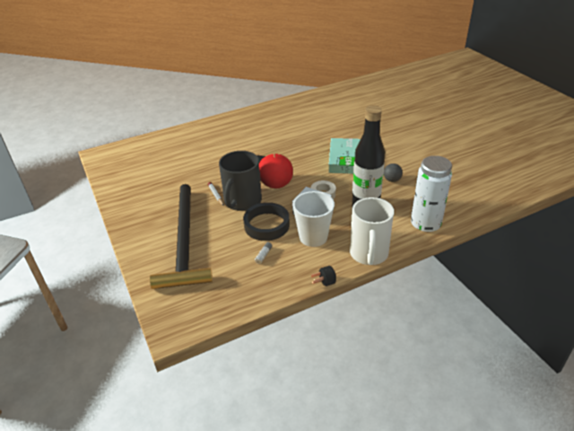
<question>does the hammer at 182,251 exceed 50 cm in distance from the camera
[A] Yes
[B] No</question>
<answer>A</answer>
<question>How far is the hammer at 182,251 to the bottle at 369,158?
[A] 9.9 cm
[B] 19.9 cm
[C] 40.0 cm</question>
<answer>C</answer>
<question>is the point at 204,156 behind the point at 181,202 depth-wise
[A] Yes
[B] No</question>
<answer>A</answer>
<question>how far the point at 409,124 from the jar at 431,193
[A] 44.3 cm
[B] 21.0 cm
[C] 196.2 cm
[D] 93.2 cm</question>
<answer>A</answer>
<question>Could you estimate how much farther the point at 409,124 is from the camera than the point at 187,254?
[A] 37.8 cm
[B] 82.8 cm
[C] 398.4 cm
[D] 181.7 cm</question>
<answer>A</answer>
<question>If I'm looking through this camera, how far away is the bottle at 369,158?
[A] 100.0 cm
[B] 199.8 cm
[C] 50.1 cm</question>
<answer>A</answer>
<question>Assess if the jar at 431,193 is at a larger distance from the camera than the point at 404,385.
[A] Yes
[B] No</question>
<answer>B</answer>
<question>Tell me if the point at 386,131 is farther away than the point at 265,236.
[A] Yes
[B] No</question>
<answer>A</answer>
